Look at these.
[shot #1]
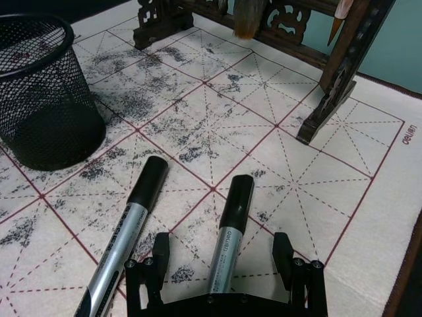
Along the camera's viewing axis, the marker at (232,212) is 188 mm out.
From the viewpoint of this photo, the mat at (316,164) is 238 mm away.
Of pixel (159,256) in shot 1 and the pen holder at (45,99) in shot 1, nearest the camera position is pixel (159,256) in shot 1.
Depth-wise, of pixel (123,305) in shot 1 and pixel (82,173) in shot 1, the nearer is pixel (123,305) in shot 1.
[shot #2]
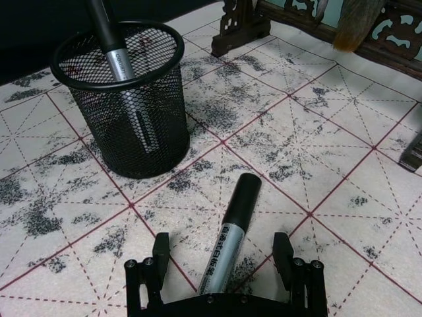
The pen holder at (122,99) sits 160 mm from the camera.
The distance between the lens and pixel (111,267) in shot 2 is 178 mm.
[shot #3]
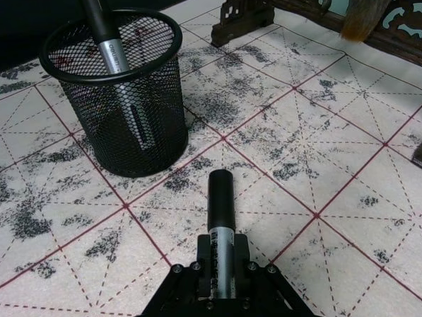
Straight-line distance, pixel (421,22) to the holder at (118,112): 242 mm.
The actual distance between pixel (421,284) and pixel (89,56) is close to 277 mm.
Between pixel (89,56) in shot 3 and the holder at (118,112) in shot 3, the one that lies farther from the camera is pixel (89,56) in shot 3.
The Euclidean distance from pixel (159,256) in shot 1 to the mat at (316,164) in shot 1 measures 166 mm.
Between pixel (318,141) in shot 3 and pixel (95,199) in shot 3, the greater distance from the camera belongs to pixel (318,141) in shot 3.
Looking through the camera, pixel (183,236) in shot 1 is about 194 mm away.
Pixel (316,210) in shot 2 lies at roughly 203 mm from the camera.
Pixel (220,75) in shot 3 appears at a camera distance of 309 mm.
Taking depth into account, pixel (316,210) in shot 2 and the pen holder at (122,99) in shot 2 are 164 mm apart.
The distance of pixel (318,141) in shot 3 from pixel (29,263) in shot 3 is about 240 mm.
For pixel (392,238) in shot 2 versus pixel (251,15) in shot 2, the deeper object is pixel (251,15) in shot 2.
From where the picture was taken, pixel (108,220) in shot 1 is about 201 mm away.
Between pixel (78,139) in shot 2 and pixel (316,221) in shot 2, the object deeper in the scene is pixel (78,139) in shot 2.
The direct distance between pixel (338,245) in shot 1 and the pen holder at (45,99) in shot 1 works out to 236 mm.
